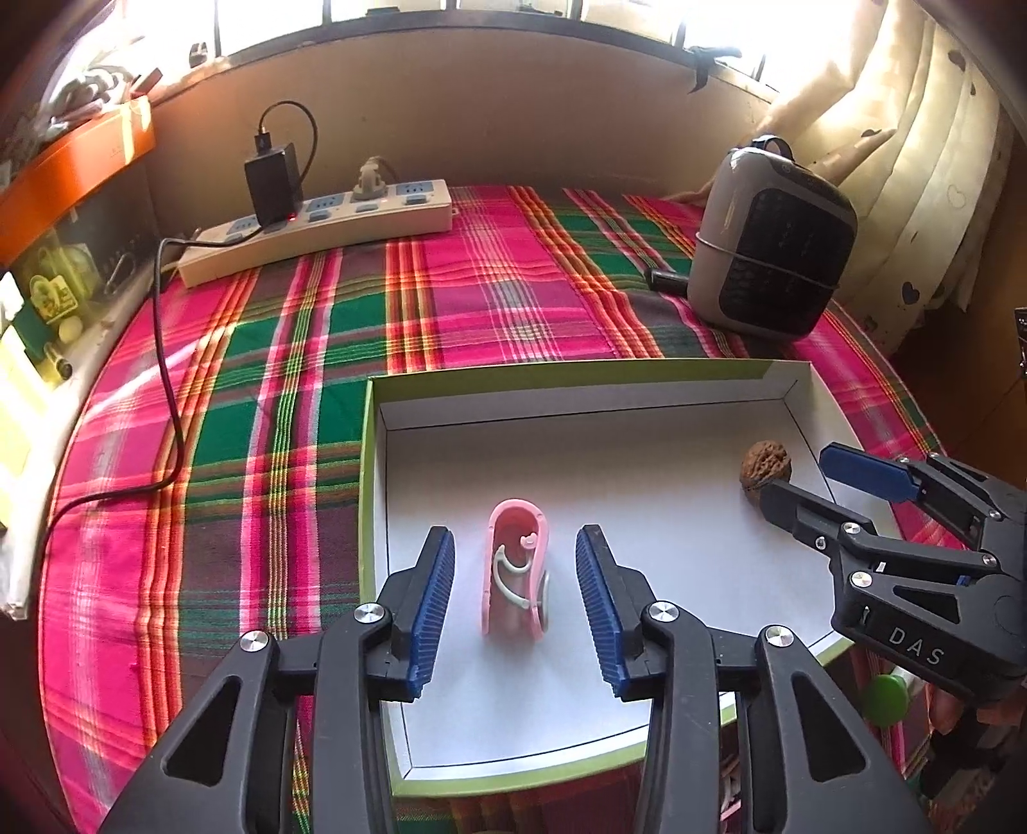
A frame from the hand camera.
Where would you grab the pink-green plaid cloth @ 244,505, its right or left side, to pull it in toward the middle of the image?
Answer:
Right
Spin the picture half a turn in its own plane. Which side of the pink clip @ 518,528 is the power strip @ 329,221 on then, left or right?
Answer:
Right
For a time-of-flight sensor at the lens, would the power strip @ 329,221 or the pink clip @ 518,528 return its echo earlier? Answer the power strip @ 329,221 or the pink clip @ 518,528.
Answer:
The pink clip
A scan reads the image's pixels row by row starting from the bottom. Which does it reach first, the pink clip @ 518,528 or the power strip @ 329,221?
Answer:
The pink clip
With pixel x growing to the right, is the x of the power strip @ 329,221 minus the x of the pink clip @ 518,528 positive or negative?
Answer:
Negative
